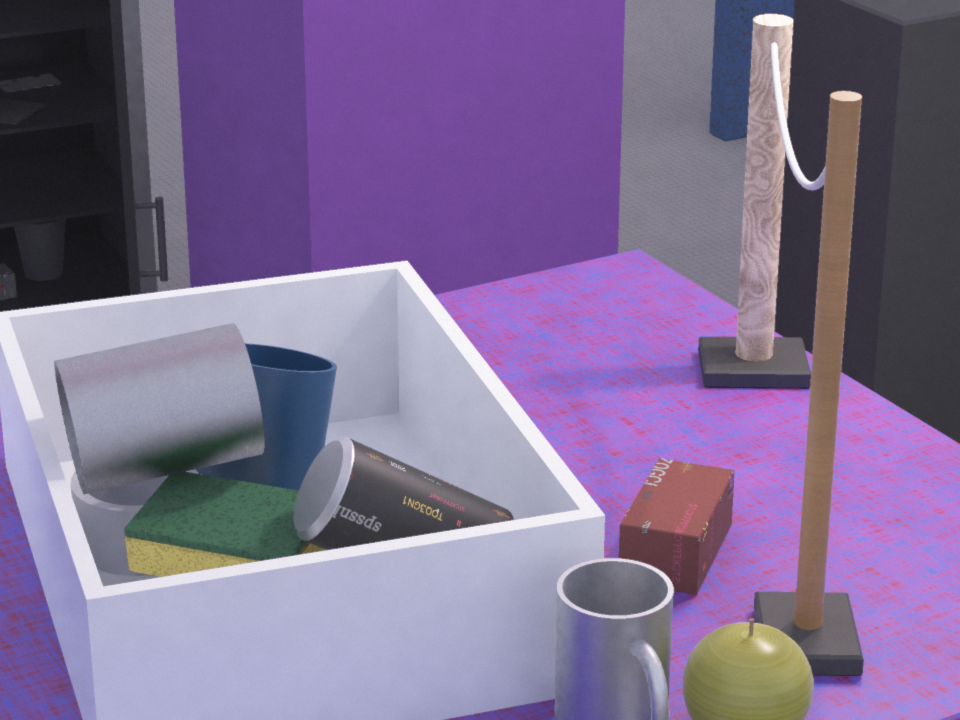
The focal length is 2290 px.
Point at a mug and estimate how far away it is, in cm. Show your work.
Location: (160, 407)
Opposite edges: (146, 341), (175, 473)
Span in the image = √((175 − 146)² + (473 − 341)²) = 135 px
Actual span ≈ 8.2 cm
Distance from the camera = focal length × actual span ÷ span in the image = 2290 × 8.2 ÷ 135 = 139.1 cm
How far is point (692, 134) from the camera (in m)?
4.437
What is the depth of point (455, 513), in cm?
135.1
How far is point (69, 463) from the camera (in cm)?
162.9
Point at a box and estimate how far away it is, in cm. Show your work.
Location: (679, 521)
Opposite edges: (636, 497), (723, 539)
Span in the image = √((723 − 636)² + (539 − 497)²) = 97 px
Actual span ≈ 6.7 cm
Distance from the camera = focal length × actual span ÷ span in the image = 2290 × 6.7 ÷ 97 = 158.2 cm
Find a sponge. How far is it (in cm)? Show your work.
Location: (212, 526)
Opposite edges: (125, 532), (294, 505)
Span in the image = √((294 − 125)² + (532 − 505)²) = 171 px
Actual span ≈ 10.2 cm
Distance from the camera = focal length × actual span ÷ span in the image = 2290 × 10.2 ÷ 171 = 136.6 cm
